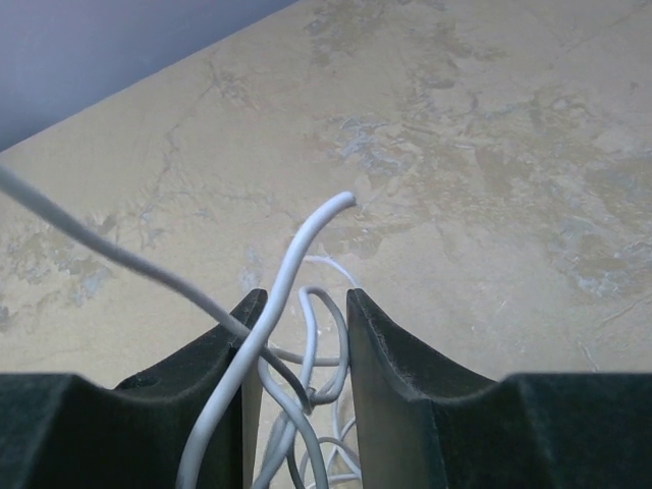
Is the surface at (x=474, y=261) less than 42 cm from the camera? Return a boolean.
True

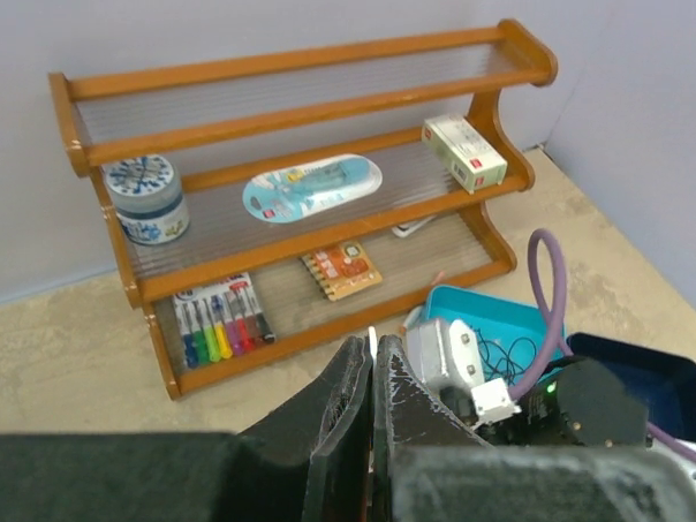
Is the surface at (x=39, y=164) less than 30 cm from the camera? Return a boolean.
False

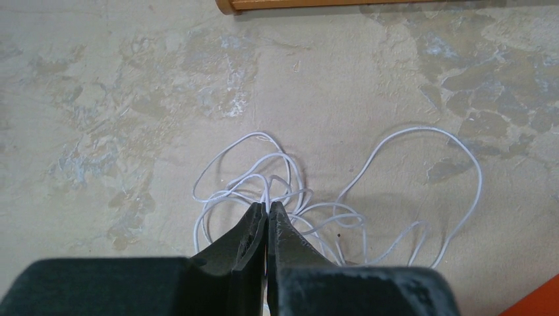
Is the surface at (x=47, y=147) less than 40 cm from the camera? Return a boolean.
True

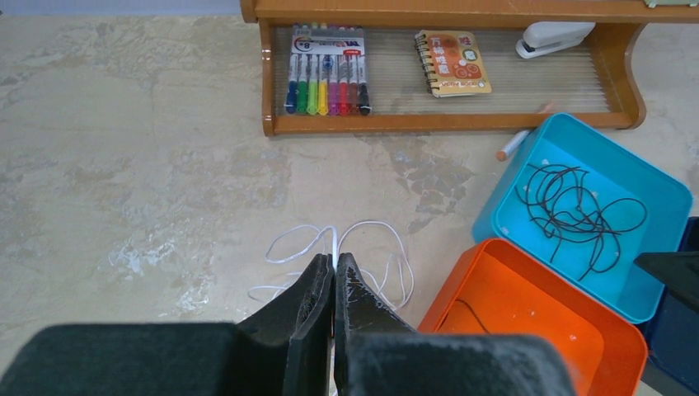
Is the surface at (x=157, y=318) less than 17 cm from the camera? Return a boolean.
False

